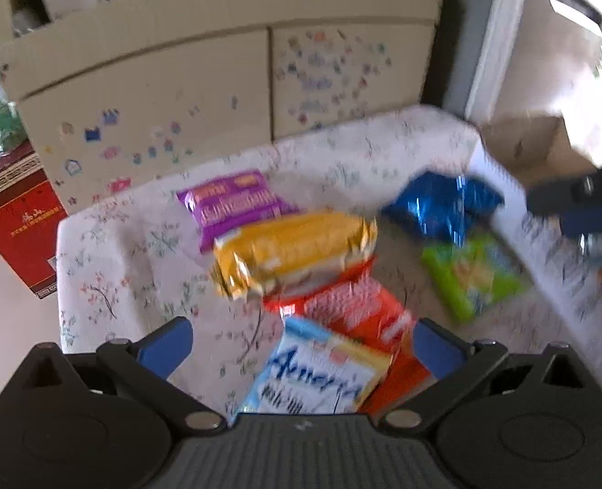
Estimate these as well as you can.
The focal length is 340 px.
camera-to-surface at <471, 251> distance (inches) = 10.4
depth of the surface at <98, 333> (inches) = 8.8
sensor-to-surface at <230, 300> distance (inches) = 9.8
